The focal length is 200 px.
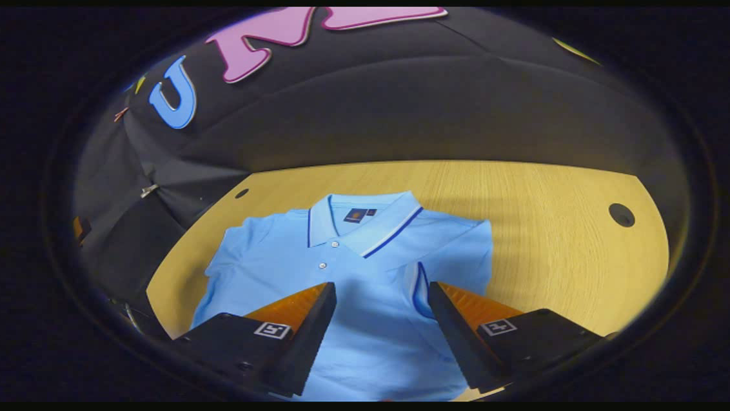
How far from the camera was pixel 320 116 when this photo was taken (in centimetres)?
31.6

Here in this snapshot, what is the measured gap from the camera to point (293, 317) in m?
0.088

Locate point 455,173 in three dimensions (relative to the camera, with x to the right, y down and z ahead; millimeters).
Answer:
(154, -64, 307)

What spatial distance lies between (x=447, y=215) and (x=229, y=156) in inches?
26.54

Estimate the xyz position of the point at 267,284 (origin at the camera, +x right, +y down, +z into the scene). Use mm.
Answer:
(-143, 125, 232)

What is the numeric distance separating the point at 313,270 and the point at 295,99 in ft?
1.048

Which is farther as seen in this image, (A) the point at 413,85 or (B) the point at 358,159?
(B) the point at 358,159

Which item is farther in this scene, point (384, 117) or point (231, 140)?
point (231, 140)

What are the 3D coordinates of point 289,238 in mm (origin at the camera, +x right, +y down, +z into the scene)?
(-124, 58, 295)

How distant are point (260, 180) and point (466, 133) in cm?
57.2

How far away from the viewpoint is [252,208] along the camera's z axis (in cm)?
42.4

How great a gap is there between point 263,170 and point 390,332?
24.76 inches

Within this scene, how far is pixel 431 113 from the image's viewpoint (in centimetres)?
25.8

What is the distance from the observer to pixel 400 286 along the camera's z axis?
0.183 meters

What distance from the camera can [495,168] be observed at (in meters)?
0.288

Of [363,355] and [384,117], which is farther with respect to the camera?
[384,117]

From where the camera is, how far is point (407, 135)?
316mm

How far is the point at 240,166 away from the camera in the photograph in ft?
1.911

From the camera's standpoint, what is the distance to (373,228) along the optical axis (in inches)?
10.04

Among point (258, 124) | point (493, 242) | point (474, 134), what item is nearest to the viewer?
point (493, 242)

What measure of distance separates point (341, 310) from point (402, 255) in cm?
9.9

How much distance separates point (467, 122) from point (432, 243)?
0.220 meters

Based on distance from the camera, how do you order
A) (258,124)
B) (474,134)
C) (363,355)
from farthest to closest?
(258,124) → (474,134) → (363,355)
